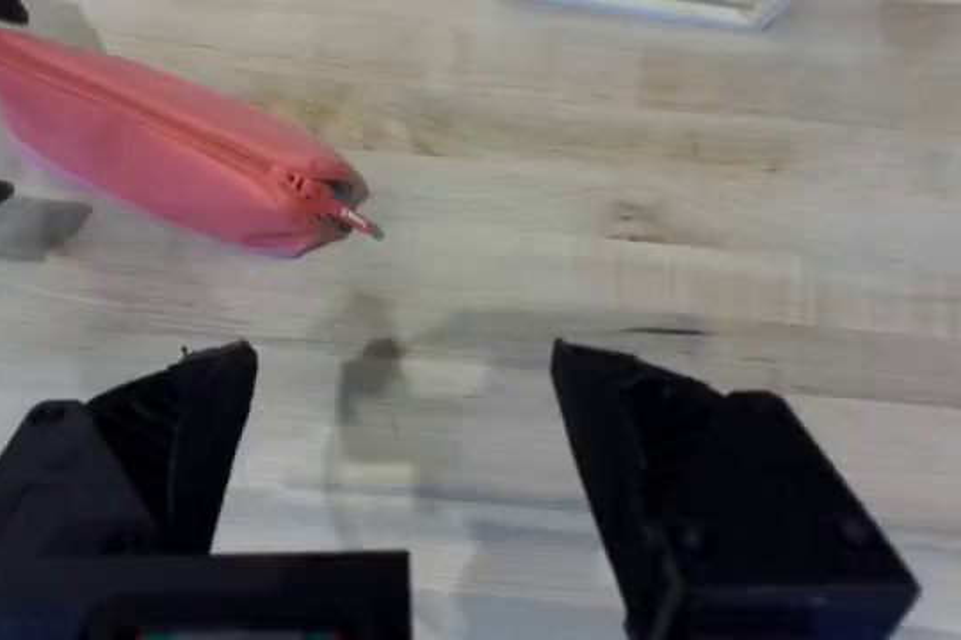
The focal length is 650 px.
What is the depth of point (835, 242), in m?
0.432
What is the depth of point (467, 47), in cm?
44.2
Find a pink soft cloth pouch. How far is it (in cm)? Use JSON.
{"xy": [210, 166], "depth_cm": 34.8}
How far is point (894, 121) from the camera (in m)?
0.438
